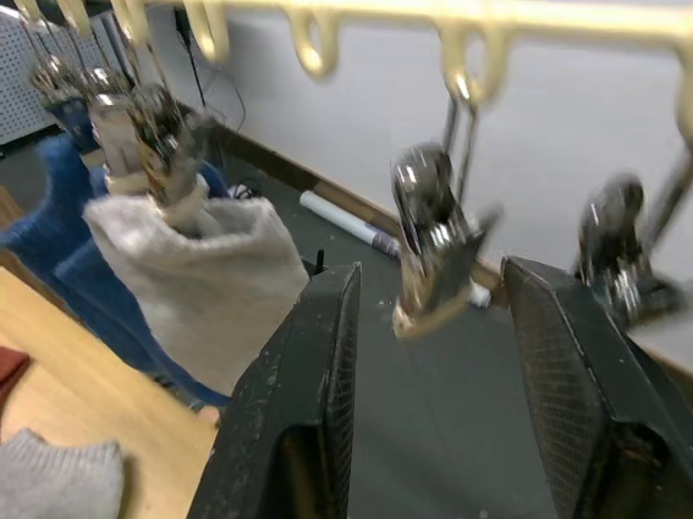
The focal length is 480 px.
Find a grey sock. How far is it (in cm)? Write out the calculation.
Pixel: (215, 293)
Edge pixels: (141, 309), (281, 222)
Apparent size = √((281 - 141)² + (309 - 222)²) = 165 px
Actual size ≈ 7.0 cm
Distance = focal length · actual size / apparent size = 480 · 7.0 / 165 = 20.4 cm
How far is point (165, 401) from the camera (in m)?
0.33
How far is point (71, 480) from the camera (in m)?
0.28
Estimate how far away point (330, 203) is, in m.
1.41
